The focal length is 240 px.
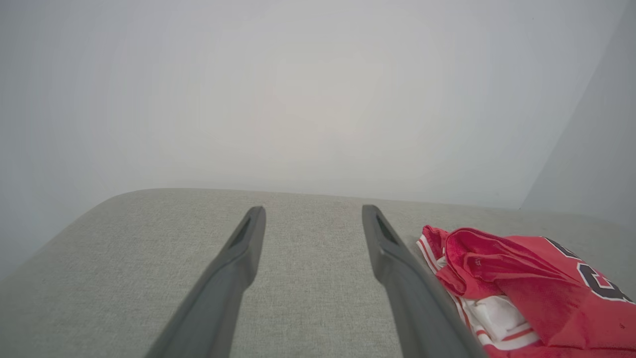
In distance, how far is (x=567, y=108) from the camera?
1.941ft

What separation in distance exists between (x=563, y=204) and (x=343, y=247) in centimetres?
76.5

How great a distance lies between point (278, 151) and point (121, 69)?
0.35m

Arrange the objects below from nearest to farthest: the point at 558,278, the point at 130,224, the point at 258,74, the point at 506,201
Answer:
the point at 558,278 → the point at 130,224 → the point at 258,74 → the point at 506,201

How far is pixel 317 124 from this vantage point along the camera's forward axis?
55.3cm

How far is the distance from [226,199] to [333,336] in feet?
0.87

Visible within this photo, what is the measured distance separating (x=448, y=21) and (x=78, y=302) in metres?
0.70

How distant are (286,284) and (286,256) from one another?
0.04 meters

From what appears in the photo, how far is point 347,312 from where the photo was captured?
0.23 meters

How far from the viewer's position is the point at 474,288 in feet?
0.74

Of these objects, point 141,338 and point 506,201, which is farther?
point 506,201

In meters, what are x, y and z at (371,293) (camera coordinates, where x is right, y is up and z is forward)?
(0.056, -0.124, 0.247)

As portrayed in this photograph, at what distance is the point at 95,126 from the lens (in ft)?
1.67

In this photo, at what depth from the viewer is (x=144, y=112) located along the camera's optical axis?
0.51 metres

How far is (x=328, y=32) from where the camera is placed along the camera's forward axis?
46.5cm

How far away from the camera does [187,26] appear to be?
0.44 m

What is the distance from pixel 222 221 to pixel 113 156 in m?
0.41

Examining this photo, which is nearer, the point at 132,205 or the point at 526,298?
the point at 526,298

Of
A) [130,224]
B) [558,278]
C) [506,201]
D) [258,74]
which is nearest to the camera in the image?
[558,278]

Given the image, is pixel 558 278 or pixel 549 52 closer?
pixel 558 278

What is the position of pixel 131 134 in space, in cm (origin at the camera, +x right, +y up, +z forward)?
(-41.0, 8.4, 52.6)

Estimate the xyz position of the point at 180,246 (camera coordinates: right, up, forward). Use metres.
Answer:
(-0.164, -0.089, 0.288)

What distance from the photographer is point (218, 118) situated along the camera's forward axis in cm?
52.8
